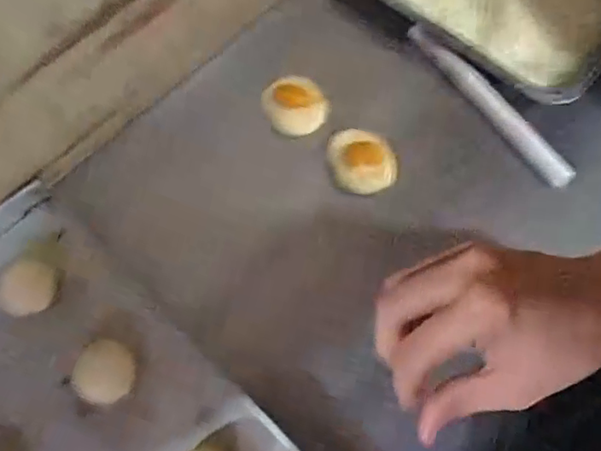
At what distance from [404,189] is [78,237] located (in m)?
0.362

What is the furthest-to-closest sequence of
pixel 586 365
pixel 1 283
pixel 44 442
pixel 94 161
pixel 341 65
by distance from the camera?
pixel 341 65 > pixel 94 161 > pixel 1 283 > pixel 44 442 > pixel 586 365

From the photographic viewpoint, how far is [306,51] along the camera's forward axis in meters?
0.720

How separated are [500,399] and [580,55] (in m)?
0.541

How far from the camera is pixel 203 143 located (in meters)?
0.666

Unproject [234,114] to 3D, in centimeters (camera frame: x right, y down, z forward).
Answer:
(-7.6, -12.9, 67.0)

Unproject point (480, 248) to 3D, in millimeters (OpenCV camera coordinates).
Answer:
(87, 11, 282)

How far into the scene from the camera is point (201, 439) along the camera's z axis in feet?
1.766

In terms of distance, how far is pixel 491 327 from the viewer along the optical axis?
0.865 ft

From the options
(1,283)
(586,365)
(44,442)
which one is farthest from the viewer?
(1,283)

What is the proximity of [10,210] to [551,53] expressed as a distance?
624mm

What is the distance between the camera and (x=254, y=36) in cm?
72.3

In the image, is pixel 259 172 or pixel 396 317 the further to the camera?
pixel 259 172

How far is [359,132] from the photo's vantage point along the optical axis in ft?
2.126

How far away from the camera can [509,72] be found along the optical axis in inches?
25.98

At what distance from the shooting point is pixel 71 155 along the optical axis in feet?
2.077

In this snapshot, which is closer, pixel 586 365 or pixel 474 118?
pixel 586 365

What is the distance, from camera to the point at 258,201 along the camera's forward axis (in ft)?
2.132

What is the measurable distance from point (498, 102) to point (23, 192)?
0.529m

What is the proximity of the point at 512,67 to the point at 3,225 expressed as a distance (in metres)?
0.585

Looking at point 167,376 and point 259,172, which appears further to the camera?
point 259,172

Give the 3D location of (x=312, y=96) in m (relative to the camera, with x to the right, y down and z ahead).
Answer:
(0.015, -0.152, 0.681)

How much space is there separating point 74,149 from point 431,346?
49.2cm
